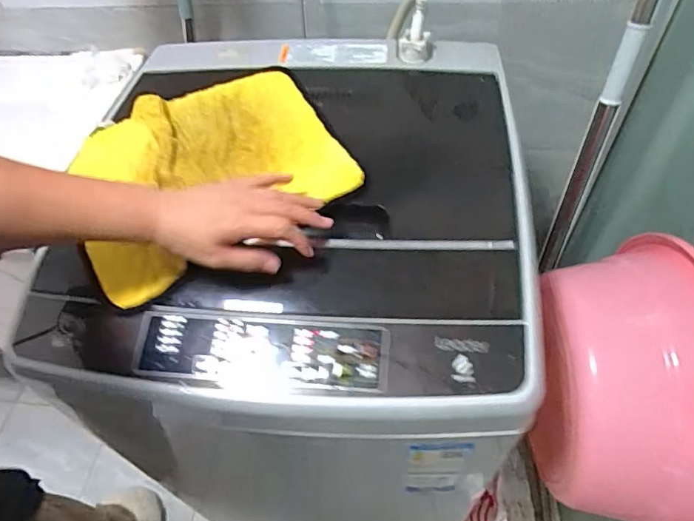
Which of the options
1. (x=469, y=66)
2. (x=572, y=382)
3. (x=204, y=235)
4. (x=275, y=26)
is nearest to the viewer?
(x=204, y=235)

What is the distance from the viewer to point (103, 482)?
1.194 m

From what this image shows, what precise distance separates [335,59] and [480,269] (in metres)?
0.389

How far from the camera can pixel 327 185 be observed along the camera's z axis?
540mm

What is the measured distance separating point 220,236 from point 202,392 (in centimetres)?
14.8

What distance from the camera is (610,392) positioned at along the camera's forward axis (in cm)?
56.2

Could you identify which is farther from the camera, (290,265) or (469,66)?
(469,66)

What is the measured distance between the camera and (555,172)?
3.340 feet

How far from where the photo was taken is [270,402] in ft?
1.484

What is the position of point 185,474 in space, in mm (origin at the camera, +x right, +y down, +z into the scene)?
(-307, 406, 934)

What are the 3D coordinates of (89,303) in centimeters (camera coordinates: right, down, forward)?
(-26.6, 4.5, 50.6)

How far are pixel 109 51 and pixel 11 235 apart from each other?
69.5 centimetres

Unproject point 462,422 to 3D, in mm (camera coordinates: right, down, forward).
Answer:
(105, 148, 455)

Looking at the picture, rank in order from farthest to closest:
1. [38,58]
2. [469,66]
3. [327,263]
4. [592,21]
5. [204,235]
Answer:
[38,58] > [592,21] > [469,66] > [327,263] > [204,235]

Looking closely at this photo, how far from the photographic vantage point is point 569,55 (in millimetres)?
821

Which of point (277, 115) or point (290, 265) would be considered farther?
point (277, 115)

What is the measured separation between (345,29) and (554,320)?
0.585 meters

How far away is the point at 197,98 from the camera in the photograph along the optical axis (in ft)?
2.154

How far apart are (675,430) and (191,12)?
0.961 meters

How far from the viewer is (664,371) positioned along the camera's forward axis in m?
0.530

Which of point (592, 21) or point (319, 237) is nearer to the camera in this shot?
point (319, 237)

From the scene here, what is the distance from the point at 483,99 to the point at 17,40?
35.57 inches

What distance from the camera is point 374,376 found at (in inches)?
17.83
